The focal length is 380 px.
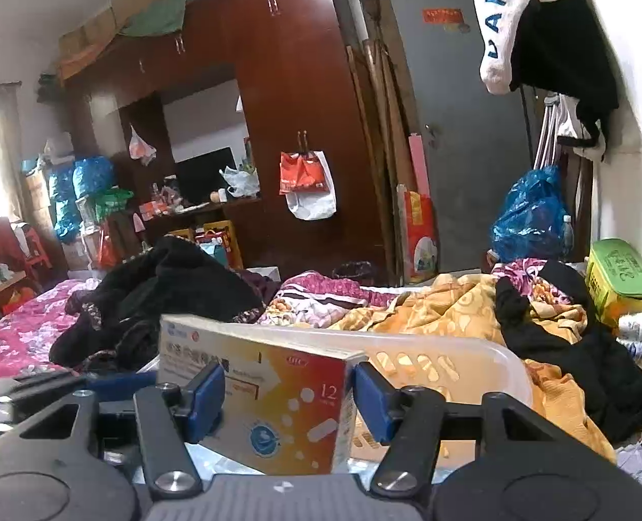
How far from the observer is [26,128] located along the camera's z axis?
106.53 inches

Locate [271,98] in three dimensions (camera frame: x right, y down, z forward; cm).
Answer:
(-30.4, -105.4, 229.7)

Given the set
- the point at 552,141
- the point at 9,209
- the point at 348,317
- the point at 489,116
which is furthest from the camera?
the point at 9,209

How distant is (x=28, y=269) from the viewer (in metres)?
2.429

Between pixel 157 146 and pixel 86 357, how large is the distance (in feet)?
8.113

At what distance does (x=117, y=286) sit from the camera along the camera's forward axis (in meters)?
1.372

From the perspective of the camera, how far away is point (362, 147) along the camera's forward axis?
2241 millimetres

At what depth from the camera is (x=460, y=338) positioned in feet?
0.866

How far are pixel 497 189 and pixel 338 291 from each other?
1.650 meters

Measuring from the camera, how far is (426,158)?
2415 millimetres

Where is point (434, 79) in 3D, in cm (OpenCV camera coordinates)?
(76.2, -119.1, 222.0)

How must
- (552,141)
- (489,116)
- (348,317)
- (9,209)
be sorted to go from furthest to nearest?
(9,209)
(489,116)
(552,141)
(348,317)

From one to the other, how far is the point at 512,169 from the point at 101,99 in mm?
3296

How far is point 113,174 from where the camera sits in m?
2.872

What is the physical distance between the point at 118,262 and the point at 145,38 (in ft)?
5.971

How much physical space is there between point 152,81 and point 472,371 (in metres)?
3.033

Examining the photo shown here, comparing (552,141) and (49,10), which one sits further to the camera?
(49,10)

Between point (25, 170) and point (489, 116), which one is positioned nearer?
point (489, 116)

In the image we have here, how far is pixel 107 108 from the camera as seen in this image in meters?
2.709

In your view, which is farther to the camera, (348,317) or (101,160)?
(101,160)

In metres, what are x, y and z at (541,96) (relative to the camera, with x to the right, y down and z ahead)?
(1.416, -1.053, 1.953)

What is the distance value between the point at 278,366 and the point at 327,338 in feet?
0.560

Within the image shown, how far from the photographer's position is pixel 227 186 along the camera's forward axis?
278.6cm
